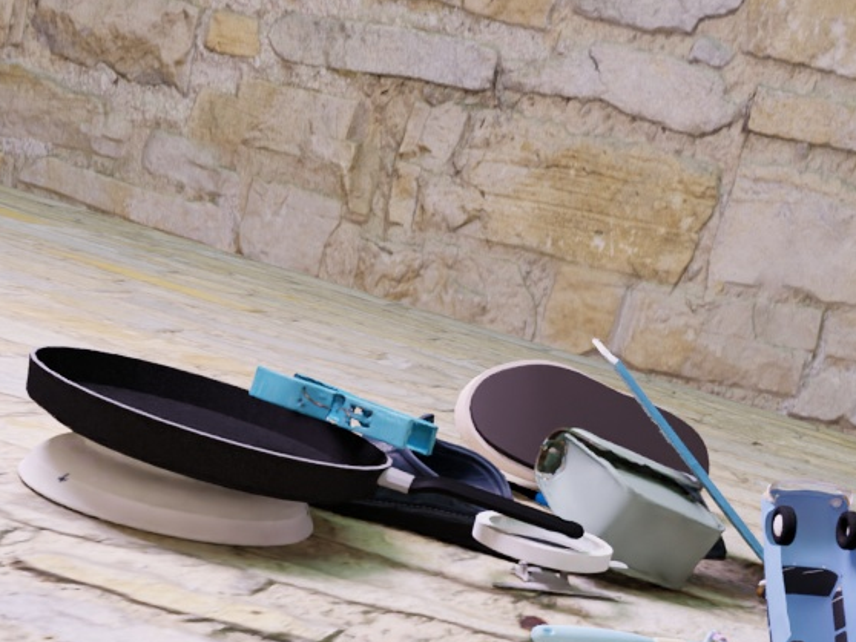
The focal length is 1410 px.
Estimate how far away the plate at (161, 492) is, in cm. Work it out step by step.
Edge pixels: (23, 458), (301, 542)
Actual size parallel to the image plane ≈ 18.5 cm
Apparent size = √((301 − 23)² + (542 − 458)²) = 290 px
Distance = focal length × actual size ÷ apparent size = 1410 × 18.5 ÷ 290 = 89.9 cm
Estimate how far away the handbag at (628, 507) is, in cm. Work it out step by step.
Edge pixels: (534, 463), (721, 542)
Actual size parallel to the image plane ≈ 15.0 cm
Apparent size = √((721 − 534)² + (542 − 463)²) = 203 px
Distance = focal length × actual size ÷ apparent size = 1410 × 15.0 ÷ 203 = 104.2 cm
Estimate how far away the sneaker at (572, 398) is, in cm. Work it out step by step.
Edge pixels: (463, 441), (679, 417)
Actual size parallel to the image plane ≈ 20.6 cm
Apparent size = √((679 − 463)² + (441 − 417)²) = 217 px
Distance = focal length × actual size ÷ apparent size = 1410 × 20.6 ÷ 217 = 133.9 cm
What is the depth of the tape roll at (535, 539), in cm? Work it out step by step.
Edge pixels: (472, 530), (617, 564)
Actual size parallel to the image plane ≈ 9.9 cm
Apparent size = √((617 − 472)² + (564 − 530)²) = 149 px
Distance = focal length × actual size ÷ apparent size = 1410 × 9.9 ÷ 149 = 93.7 cm
